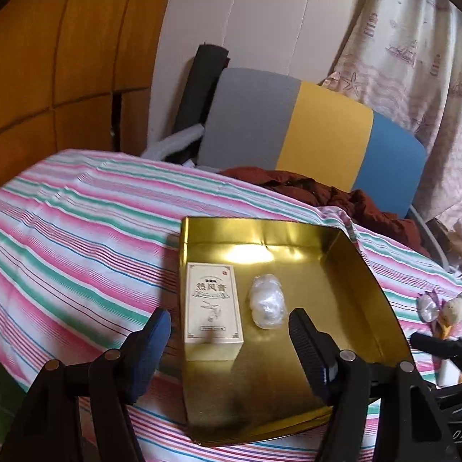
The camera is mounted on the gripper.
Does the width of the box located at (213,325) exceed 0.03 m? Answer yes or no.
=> yes
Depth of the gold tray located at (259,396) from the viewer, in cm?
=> Looking through the camera, the gold tray located at (259,396) is about 18.8 cm away.
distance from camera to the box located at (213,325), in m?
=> Seen from the camera, the box located at (213,325) lies at a depth of 0.185 m.
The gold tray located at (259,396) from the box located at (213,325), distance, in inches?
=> The 3D distance between the gold tray located at (259,396) and the box located at (213,325) comes to 3.7 in.
